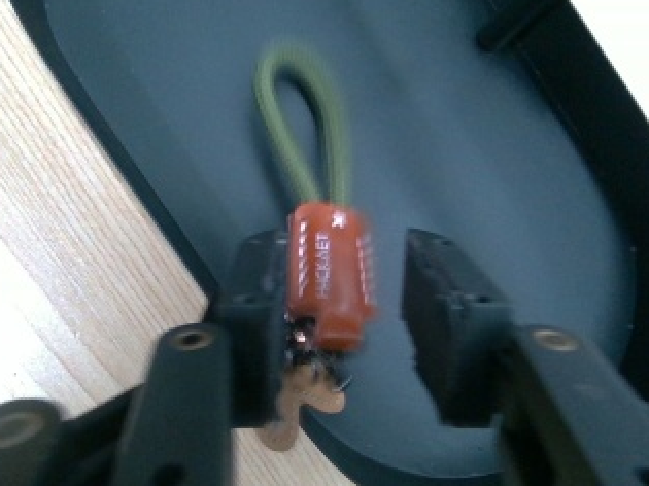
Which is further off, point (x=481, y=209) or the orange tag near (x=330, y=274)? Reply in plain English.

Point (x=481, y=209) is further.

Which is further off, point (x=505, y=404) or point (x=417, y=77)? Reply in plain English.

Point (x=417, y=77) is further.

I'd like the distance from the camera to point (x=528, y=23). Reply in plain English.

I'd say 16.3 cm.

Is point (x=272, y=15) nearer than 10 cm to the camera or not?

No.

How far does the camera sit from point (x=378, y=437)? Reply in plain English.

I'd estimate 17.0 cm.

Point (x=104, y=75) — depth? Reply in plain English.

Somewhere near 16.0 cm.

